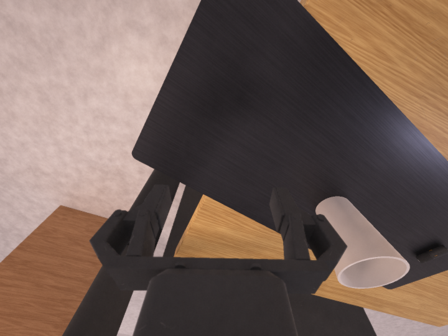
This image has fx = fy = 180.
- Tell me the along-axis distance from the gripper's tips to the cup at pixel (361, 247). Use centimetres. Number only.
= 2.0
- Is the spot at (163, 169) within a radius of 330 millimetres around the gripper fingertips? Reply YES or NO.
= YES
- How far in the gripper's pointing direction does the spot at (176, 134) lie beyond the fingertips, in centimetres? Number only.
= 11.8
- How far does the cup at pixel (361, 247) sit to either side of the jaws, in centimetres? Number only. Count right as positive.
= 16.2
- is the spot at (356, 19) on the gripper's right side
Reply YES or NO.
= YES
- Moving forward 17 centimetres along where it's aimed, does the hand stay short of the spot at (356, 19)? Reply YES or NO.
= NO
